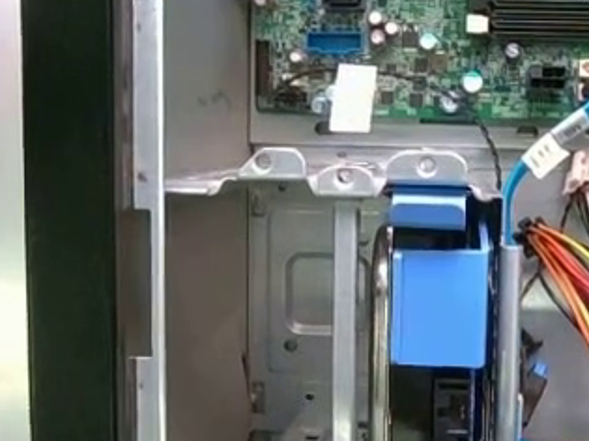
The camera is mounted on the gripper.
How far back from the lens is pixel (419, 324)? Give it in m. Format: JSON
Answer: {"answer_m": 0.165}
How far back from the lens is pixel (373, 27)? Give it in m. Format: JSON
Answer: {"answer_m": 0.293}
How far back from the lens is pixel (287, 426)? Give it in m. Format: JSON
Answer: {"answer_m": 0.339}
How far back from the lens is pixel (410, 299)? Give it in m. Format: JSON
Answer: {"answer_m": 0.165}
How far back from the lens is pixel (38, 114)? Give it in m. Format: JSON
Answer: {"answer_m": 0.160}
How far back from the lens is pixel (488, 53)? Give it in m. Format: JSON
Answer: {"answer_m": 0.289}
